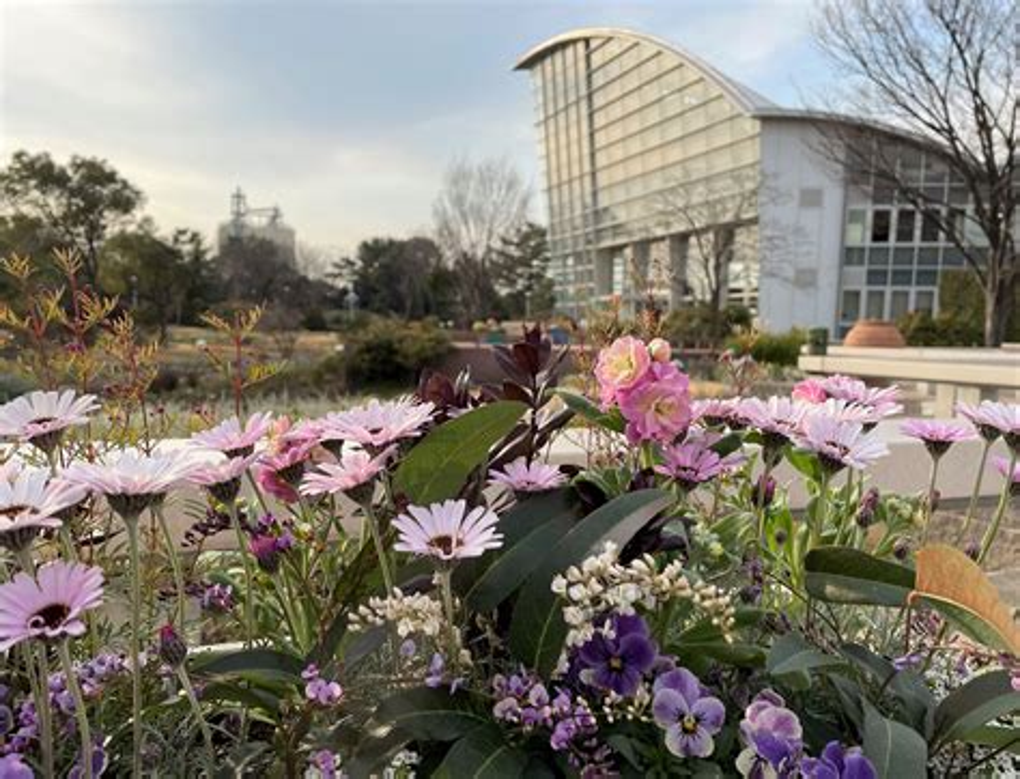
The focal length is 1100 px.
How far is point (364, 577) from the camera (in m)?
0.713
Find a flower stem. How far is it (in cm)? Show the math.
Position in the image: (248, 575)
Edges: (235, 502), (252, 644)
Size in the image = √((252 - 235)² + (644 - 502)²) = 143 px
True size ≈ 9.4 cm
Depth = focal length × true size / size in the image = 1100 × 9.4 / 143 = 72.3 cm
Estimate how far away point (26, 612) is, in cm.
64.8
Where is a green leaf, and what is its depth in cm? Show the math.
Position in the image: (567, 554)
Edges: (515, 655), (638, 491)
Size in the image = √((638 - 515)² + (655 - 491)²) = 205 px
True size ≈ 12.8 cm
Depth = focal length × true size / size in the image = 1100 × 12.8 / 205 = 68.7 cm
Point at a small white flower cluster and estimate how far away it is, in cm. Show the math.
Position in the image: (631, 592)
Edges: (554, 590), (728, 597)
Size in the image = √((728 - 554)² + (597 - 590)²) = 174 px
True size ≈ 10.6 cm
Depth = focal length × true size / size in the image = 1100 × 10.6 / 174 = 67.0 cm
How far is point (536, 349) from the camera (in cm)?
75.4
